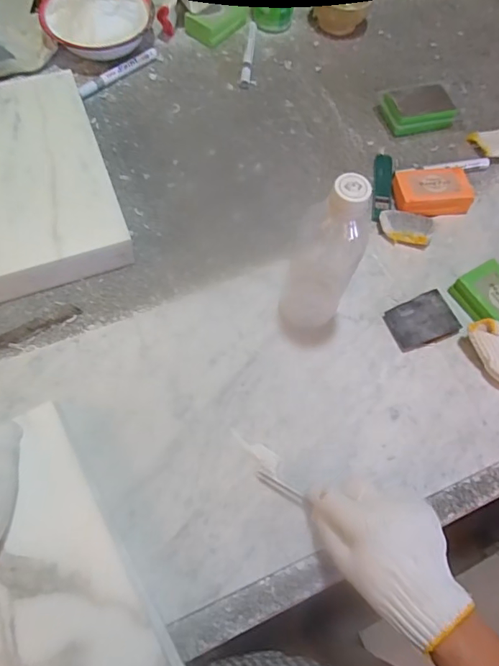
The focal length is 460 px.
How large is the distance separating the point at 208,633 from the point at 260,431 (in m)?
0.188

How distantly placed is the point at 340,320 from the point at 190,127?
1.218 feet

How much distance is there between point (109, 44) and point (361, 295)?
20.77 inches

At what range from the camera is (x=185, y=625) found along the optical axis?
0.413m

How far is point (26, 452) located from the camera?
1.400 ft

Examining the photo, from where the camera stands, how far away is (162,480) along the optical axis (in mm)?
460

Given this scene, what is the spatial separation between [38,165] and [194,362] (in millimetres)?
311

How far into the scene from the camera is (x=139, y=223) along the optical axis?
591 mm

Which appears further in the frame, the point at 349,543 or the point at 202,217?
the point at 202,217

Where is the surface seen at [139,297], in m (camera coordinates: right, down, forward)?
(-0.131, -0.042, 0.548)

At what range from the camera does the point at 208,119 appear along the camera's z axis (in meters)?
0.680

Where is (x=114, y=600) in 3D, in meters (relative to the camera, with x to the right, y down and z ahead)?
(-0.115, 0.228, 0.391)

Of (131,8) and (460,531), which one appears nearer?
(131,8)

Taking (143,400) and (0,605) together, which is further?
(143,400)

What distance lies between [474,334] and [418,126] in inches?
13.34

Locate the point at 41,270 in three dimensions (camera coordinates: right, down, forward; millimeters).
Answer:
(-234, -70, 516)

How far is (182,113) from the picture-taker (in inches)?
26.91

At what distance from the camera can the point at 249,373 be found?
50.9 cm

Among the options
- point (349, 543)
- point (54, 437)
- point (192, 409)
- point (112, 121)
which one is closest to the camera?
point (349, 543)

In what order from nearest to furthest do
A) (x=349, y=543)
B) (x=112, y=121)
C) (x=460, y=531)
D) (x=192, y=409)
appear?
(x=349, y=543)
(x=192, y=409)
(x=112, y=121)
(x=460, y=531)

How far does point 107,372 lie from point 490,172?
598 millimetres

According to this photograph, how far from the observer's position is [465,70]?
2.487 ft

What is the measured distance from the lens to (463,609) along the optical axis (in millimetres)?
343
